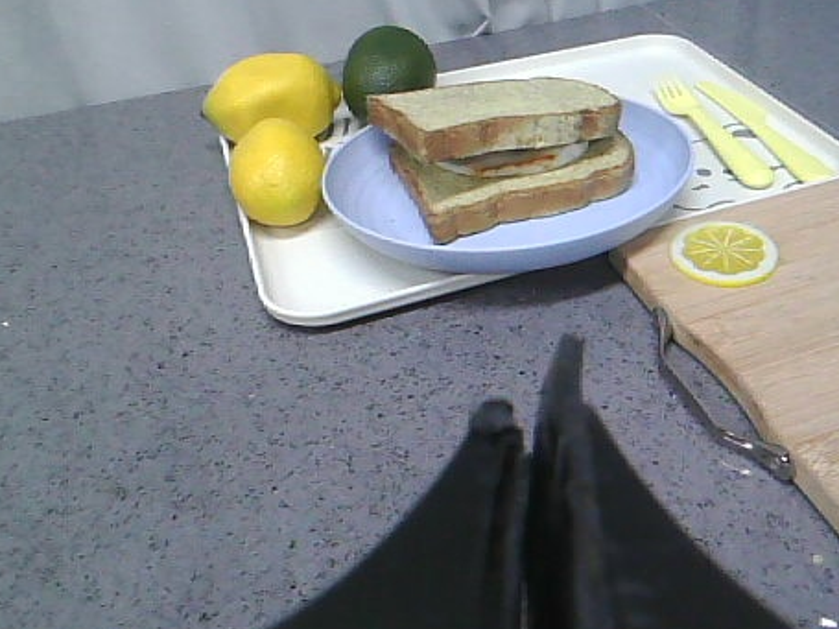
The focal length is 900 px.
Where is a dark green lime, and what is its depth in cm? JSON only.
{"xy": [391, 61], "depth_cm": 62.9}
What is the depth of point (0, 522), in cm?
38.4
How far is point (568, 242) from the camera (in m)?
0.457
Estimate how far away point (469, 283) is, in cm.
49.4
